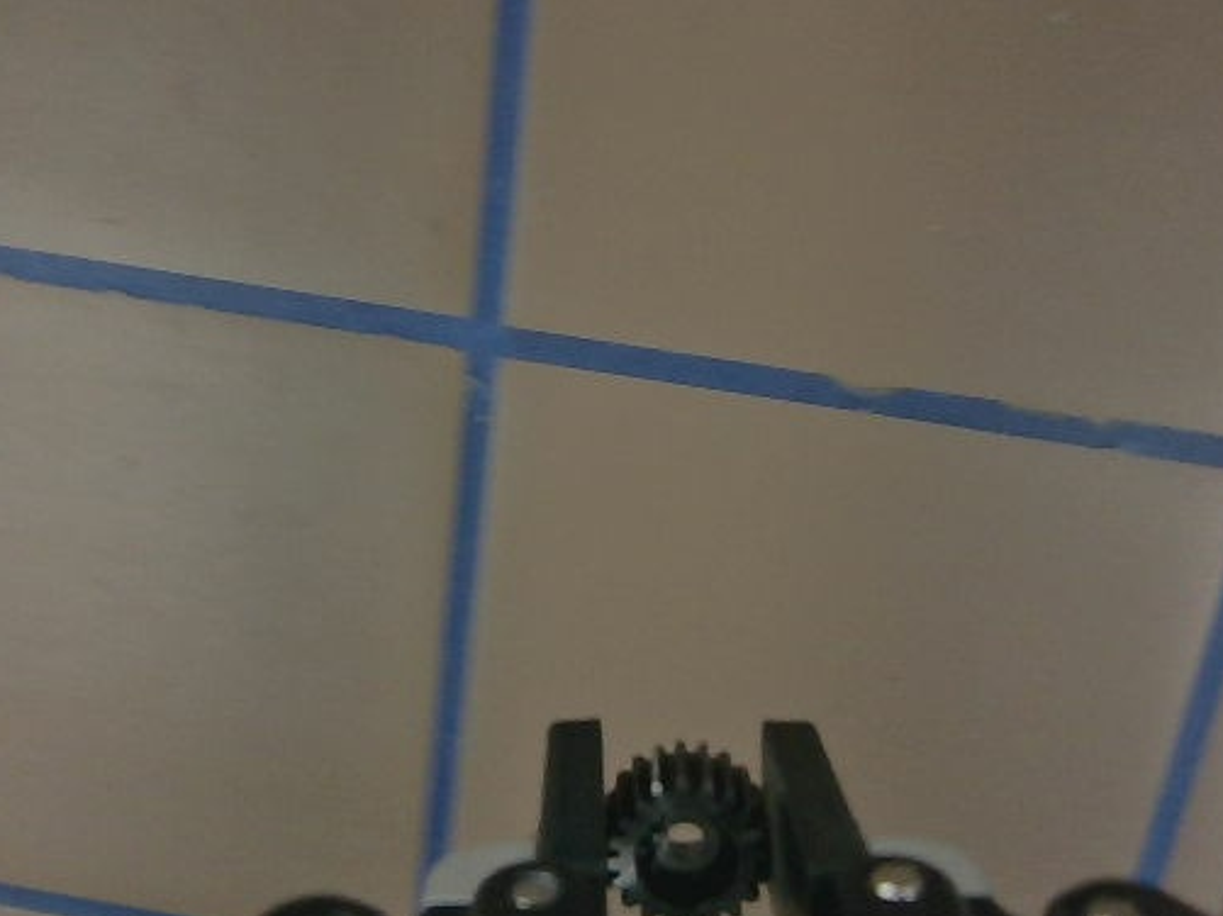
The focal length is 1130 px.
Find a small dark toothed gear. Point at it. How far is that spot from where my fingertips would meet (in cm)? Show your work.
Where the fingertips would meet: pixel (682, 795), depth ≈ 16.0 cm
Small dark toothed gear: pixel (683, 812), depth ≈ 13.7 cm
Forward = object depth - fingertip depth = 13.7 - 16.0 = -2.3 cm
Right of the fingertips ≈ -0.2 cm
Down from the fingertips ≈ -0.6 cm
Straight-line distance = √(forward² + right² + down²) = √((-2.3)² + (-0.2)² + (-0.6)²) = 2.4 cm
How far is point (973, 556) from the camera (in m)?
0.35
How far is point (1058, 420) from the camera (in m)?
0.34
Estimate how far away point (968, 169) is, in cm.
32.1
